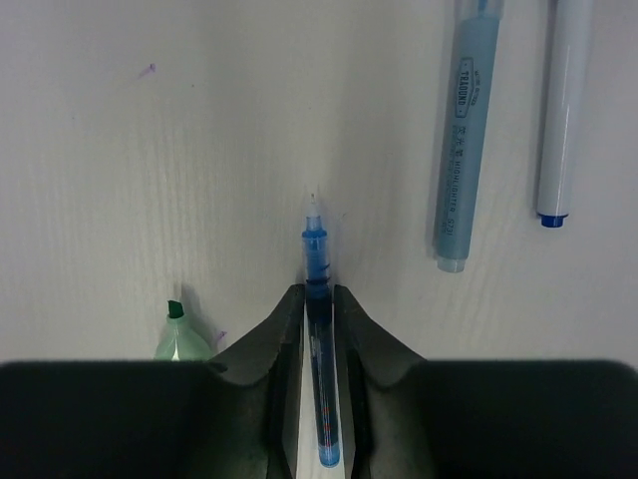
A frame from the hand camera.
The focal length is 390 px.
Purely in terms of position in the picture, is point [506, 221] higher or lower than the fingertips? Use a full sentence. In the picture, point [506, 221] appears higher than the fingertips.
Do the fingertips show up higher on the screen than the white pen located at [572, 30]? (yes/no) No.
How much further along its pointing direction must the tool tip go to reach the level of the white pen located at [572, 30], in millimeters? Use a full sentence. Only counting the approach direction, the white pen located at [572, 30] is forward of the fingertip plane by 42 mm.
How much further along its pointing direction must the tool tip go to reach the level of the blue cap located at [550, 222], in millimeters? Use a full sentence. Only counting the approach direction, the blue cap located at [550, 222] is forward of the fingertip plane by 13 mm.
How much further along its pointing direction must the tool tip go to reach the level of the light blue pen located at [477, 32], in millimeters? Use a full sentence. Only counting the approach direction, the light blue pen located at [477, 32] is forward of the fingertip plane by 42 mm.
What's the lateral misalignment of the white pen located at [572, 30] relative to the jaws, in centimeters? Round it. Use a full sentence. I need to move sideways to line up with the white pen located at [572, 30], and the move is 8 cm right.
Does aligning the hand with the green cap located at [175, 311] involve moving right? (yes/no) no
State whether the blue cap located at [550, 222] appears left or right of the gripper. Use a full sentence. With the gripper as reference, the blue cap located at [550, 222] sits to the right.
